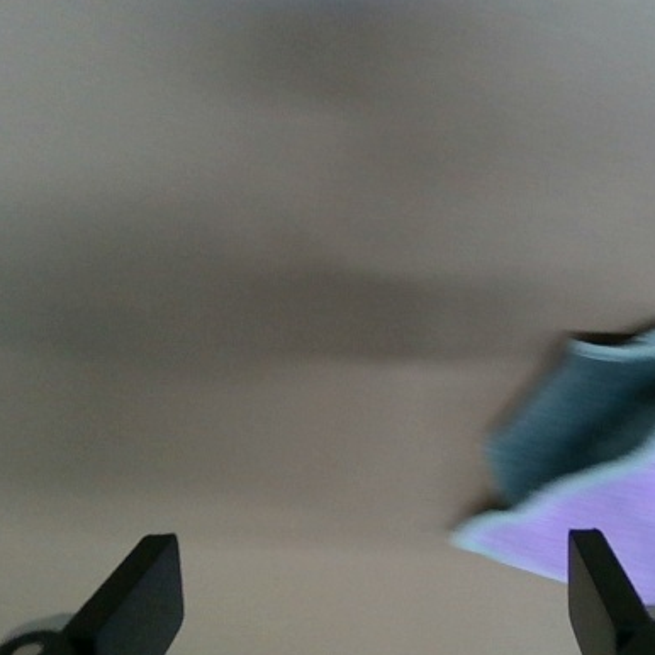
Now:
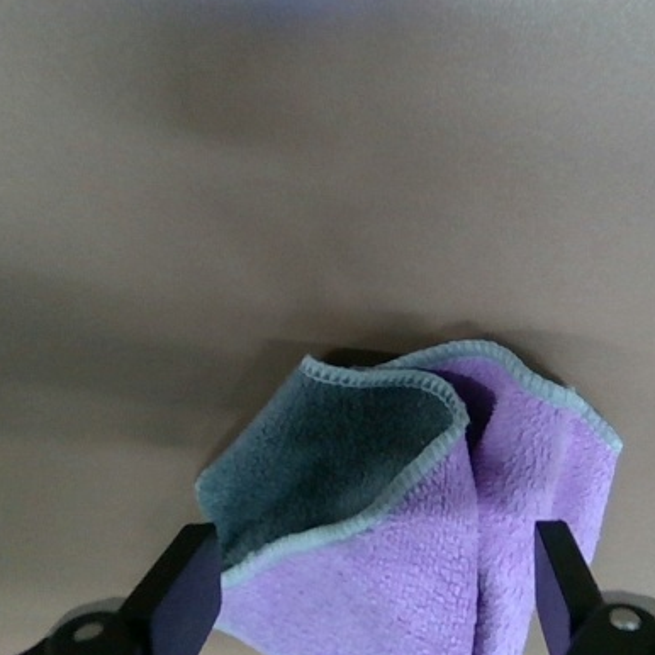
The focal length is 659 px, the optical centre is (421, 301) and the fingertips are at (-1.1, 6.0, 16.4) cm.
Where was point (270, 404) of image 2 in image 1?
[547, 379]
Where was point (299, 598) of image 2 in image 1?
[586, 523]
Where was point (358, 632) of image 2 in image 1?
[638, 545]
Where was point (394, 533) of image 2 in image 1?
out of view
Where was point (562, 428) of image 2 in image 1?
out of view
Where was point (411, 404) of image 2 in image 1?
out of view
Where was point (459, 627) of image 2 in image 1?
out of view
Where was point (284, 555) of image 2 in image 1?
[565, 492]
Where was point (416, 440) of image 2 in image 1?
out of view
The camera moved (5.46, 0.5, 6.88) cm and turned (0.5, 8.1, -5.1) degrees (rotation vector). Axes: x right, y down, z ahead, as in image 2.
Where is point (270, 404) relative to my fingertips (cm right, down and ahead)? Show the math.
Same point in image 1: (547, 379)
Lens distortion: small
Corrected for the turn = (547, 379) rotated by (-0.5, -8.1, 5.1) degrees = (445, 390)
Disparity in x = 445 - 270 = 175 px
Pixels from centre = 445 - 421 = 24 px
Depth = (focal length * move right - pixels from centre * move ahead) / disparity = (659 * 5.46 - 24 * 6.88) / 175 = (3598.14 - 165.12) / 175 = 3433.02 / 175 = 19.6 cm
Right of the camera = (x - centre x) * depth / focal length = (270 - 421) * 19.6 / 659 = -4.5 cm
Down from the camera = (y - centre y) * depth / focal length = (404 - 301) * 19.6 / 659 = 3.1 cm
From the fingertips = (right, down, depth) - fingertips = (-4.5, 3.1, 19.6) - (-1.1, 6.0, 16.4) = (-3.4, -2.9, 3.2) cm
Would closing now pinch that exact spot? no
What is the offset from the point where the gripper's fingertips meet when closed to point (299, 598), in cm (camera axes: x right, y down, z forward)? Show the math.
Same point in image 1: (586, 523)
Lens distortion: small
Corrected for the turn = (586, 523) rotated by (-0.5, -8.1, 5.1) degrees = (470, 534)
Disparity in x = 470 - 299 = 171 px
Pixels from centre = 470 - 421 = 49 px
Depth = (focal length * move right - pixels from centre * move ahead) / disparity = (659 * 5.46 - 49 * 6.88) / 171 = (3598.14 - 337.12) / 171 = 3261.02 / 171 = 19.1 cm
Right of the camera = (x - centre x) * depth / focal length = (299 - 421) * 19.1 / 659 = -3.5 cm
Down from the camera = (y - centre y) * depth / focal length = (598 - 301) * 19.1 / 659 = 8.6 cm
From the fingertips = (right, down, depth) - fingertips = (-3.5, 8.6, 19.1) - (-1.1, 6.0, 16.4) = (-2.4, 2.6, 2.7) cm
Would closing now pinch that exact spot? no
